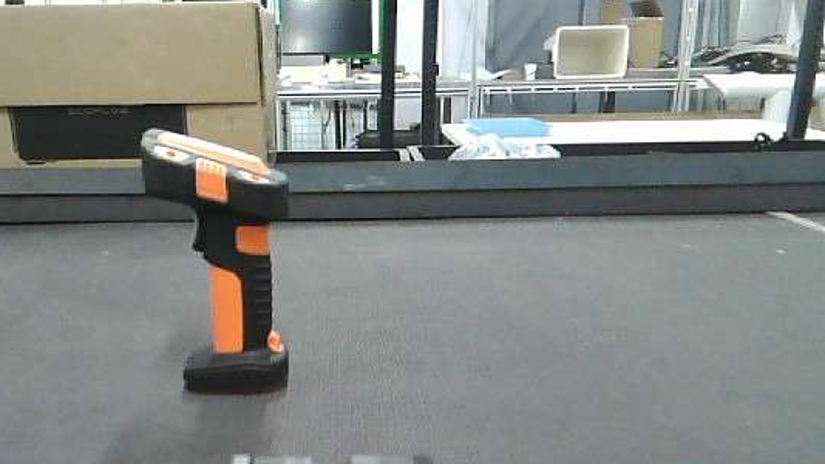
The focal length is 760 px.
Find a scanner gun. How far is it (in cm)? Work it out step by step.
Position in the image: (241, 290)
Edges: (214, 144), (214, 392)
Size in pixels = 392 − 144 = 248 px
True size ≈ 16.7 cm
Depth = focal length × true size / size in pixels = 760 × 16.7 / 248 = 51.2 cm
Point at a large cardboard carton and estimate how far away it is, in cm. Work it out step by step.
Position in the image: (85, 59)
Edges: (91, 6), (95, 166)
Size in pixels = √((95 − 91)² + (166 − 6)²) = 160 px
True size ≈ 20.1 cm
Depth = focal length × true size / size in pixels = 760 × 20.1 / 160 = 95.5 cm
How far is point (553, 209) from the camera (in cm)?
101.7
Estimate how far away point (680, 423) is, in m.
0.492
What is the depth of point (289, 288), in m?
0.779
